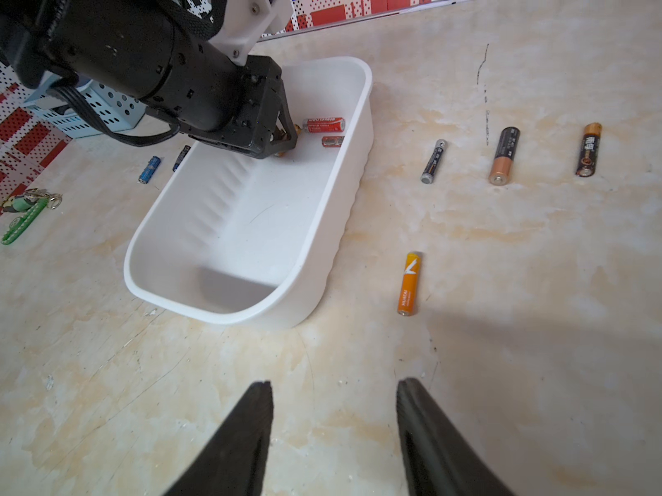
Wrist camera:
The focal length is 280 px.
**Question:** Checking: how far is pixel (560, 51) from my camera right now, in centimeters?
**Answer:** About 27 centimeters from the camera.

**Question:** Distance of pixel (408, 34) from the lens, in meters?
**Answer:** Close to 0.37 meters.

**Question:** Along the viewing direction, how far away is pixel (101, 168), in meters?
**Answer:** Looks like 0.47 meters.

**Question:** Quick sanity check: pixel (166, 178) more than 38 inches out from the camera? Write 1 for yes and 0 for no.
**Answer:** 0

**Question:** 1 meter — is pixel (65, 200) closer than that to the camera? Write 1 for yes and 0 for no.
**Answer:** 1

